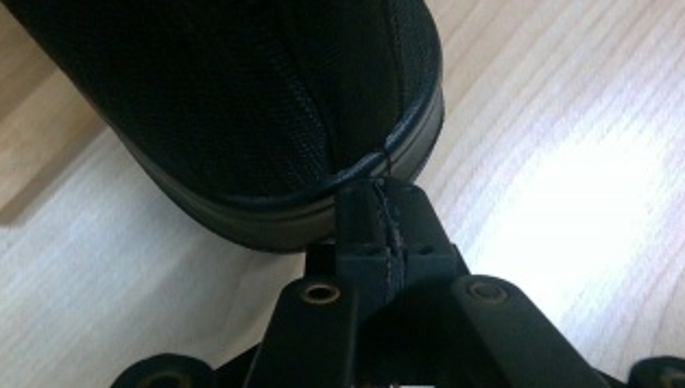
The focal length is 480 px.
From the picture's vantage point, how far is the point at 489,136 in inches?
6.44

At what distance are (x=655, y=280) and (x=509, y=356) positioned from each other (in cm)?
13.0

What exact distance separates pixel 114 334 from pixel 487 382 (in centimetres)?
12.8

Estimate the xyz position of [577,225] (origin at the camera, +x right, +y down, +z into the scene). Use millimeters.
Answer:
(79, 11, 161)

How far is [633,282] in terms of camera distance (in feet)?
0.523

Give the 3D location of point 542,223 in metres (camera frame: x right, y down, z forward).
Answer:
(0.067, 0.010, 0.160)

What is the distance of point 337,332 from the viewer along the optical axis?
2.60 inches

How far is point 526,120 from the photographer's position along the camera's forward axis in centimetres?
16.5

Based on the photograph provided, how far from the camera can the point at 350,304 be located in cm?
7.3

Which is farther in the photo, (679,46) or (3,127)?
(679,46)

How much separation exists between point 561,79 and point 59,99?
168mm

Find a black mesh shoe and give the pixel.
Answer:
(230,62)

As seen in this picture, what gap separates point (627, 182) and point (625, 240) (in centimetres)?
2.0

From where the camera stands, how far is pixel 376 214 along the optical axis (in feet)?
0.311

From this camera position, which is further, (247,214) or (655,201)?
(655,201)

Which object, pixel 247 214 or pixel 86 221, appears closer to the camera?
pixel 247 214

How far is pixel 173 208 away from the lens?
15.4 centimetres

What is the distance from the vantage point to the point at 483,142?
163 mm
